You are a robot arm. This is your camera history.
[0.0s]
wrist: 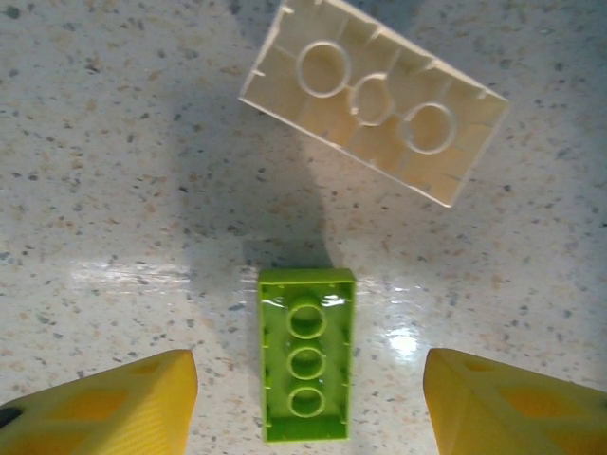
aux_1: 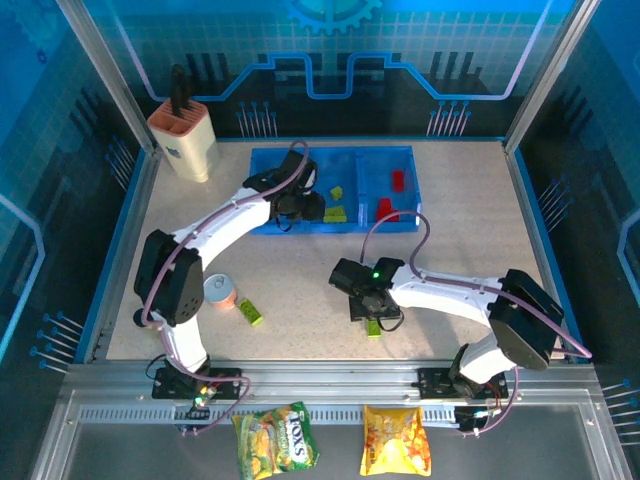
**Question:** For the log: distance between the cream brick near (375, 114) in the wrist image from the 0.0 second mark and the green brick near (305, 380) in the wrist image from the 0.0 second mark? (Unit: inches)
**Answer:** 3.6

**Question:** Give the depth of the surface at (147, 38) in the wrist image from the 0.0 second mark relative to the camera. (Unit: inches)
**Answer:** 4.3

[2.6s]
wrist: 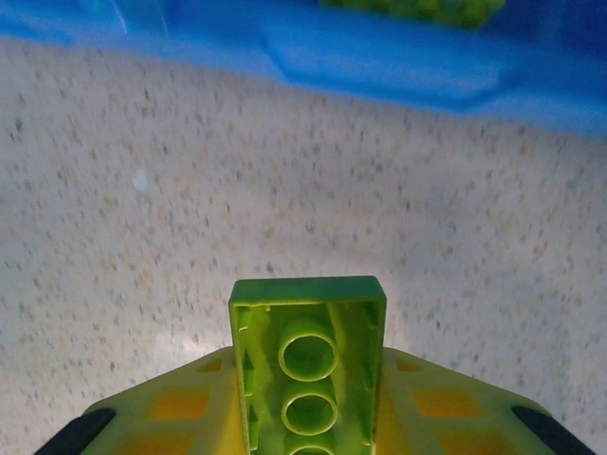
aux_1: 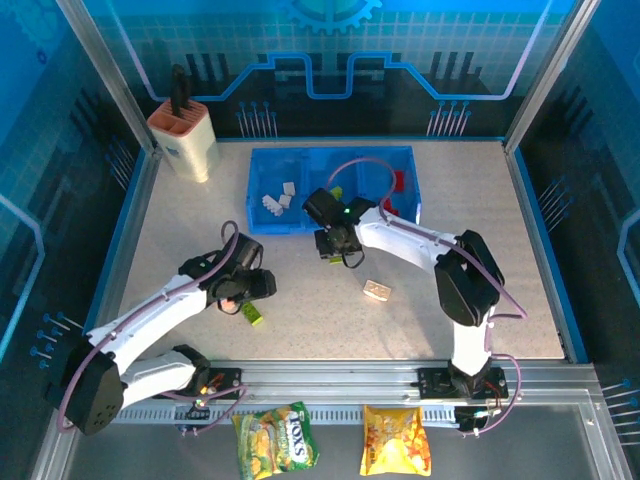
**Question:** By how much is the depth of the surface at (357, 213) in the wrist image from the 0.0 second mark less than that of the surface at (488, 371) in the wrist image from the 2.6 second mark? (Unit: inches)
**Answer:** 1.8

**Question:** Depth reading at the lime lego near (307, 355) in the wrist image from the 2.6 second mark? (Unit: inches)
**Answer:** 3.2

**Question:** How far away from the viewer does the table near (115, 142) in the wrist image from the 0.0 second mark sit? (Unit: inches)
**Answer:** 4.5

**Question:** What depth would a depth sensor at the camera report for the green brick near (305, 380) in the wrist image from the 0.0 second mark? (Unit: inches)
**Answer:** 5.1

